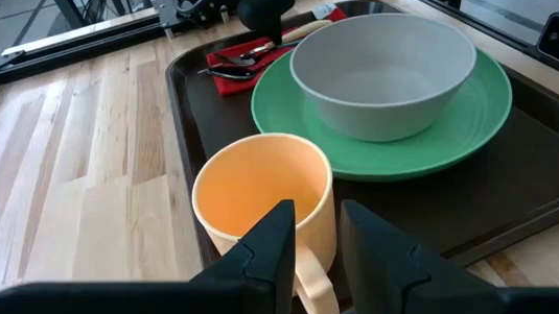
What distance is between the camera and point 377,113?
11.16 inches

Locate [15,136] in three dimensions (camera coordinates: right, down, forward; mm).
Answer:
(-371, -29, 485)

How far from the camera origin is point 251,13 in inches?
15.25

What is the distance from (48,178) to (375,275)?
17.20 inches

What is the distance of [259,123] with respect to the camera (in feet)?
1.11

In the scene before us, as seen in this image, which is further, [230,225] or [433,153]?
[433,153]

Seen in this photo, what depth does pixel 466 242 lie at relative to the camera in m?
0.25

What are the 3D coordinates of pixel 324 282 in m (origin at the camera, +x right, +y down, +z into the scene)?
(0.023, 0.063, 0.169)

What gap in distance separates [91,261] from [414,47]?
39.0 cm

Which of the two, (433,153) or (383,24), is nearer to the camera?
(433,153)

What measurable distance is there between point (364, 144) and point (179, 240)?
198 mm

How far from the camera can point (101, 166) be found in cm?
40.1

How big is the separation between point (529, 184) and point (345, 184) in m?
0.15

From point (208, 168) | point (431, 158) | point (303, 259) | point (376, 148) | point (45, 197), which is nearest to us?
point (303, 259)

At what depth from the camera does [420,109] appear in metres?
0.28

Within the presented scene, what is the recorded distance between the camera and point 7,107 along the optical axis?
0.55 meters

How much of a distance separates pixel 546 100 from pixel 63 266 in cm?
47.5

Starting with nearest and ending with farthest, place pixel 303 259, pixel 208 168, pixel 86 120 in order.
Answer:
pixel 303 259
pixel 208 168
pixel 86 120

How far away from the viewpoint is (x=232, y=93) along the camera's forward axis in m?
0.45

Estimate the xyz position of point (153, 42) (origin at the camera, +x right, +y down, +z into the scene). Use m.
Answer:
(-0.233, -0.213, 0.635)

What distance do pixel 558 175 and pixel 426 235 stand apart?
13.0cm

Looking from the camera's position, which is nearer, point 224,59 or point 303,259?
point 303,259

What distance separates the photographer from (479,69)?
0.35 m
